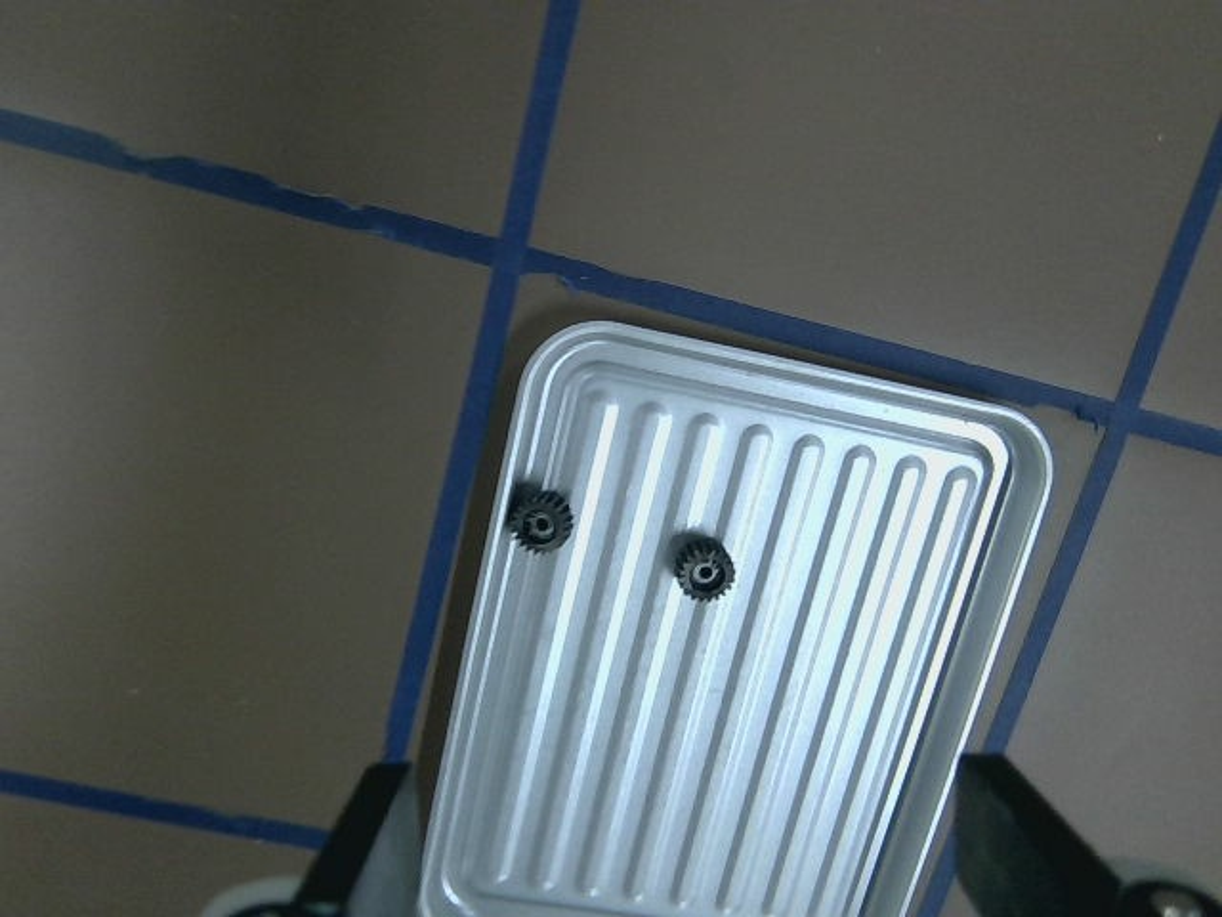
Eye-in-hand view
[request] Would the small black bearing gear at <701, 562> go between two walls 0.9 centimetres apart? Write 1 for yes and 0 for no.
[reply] 0
